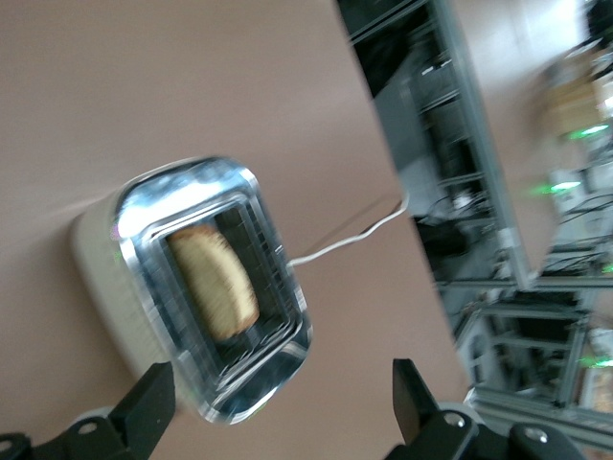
For the bread at (213, 284), what's the left/right correction for the gripper? Roughly is fine.
Left: 75 millimeters.

Would a 400 millimeters advance of the TCP along its approach vector fall short of the bread at (213, 284)?
No.

Needed: the hand-frame displacement taking the fingertips to the toaster at (97, 249). Roughly is fine.
Left: 187 millimeters, then up: 21 millimeters, then forward: 189 millimeters.

